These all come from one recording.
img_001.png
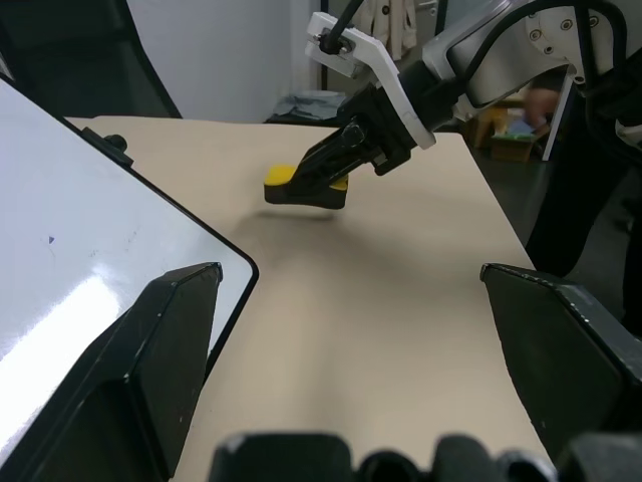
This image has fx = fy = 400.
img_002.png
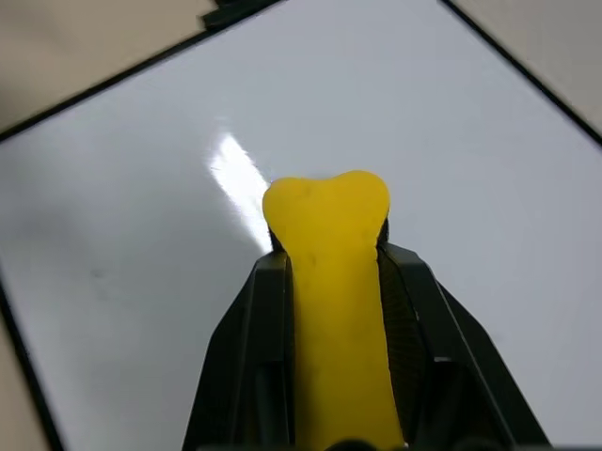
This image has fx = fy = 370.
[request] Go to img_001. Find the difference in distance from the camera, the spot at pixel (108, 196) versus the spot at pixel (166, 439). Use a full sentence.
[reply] The front-to-back separation from the spot at pixel (166, 439) back to the spot at pixel (108, 196) is 12.8 cm.
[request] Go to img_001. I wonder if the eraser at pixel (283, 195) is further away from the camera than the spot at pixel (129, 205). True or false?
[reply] True.
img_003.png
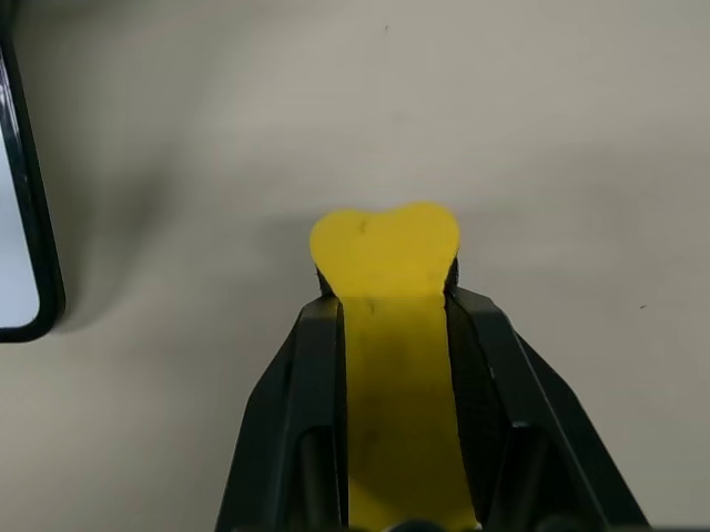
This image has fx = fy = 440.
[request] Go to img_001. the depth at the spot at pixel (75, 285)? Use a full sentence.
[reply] The range from the camera to the spot at pixel (75, 285) is 15.7 cm.
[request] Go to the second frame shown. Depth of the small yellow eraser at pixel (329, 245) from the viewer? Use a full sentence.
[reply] From where the picture was taken, the small yellow eraser at pixel (329, 245) is about 9.4 cm away.
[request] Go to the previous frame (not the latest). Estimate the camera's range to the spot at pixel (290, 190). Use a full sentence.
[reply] From where the picture was taken, the spot at pixel (290, 190) is about 11.1 cm away.
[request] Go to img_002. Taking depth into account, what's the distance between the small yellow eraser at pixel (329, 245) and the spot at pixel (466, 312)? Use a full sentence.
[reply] In the real scene, the small yellow eraser at pixel (329, 245) and the spot at pixel (466, 312) are separated by 3.6 cm, point to point.
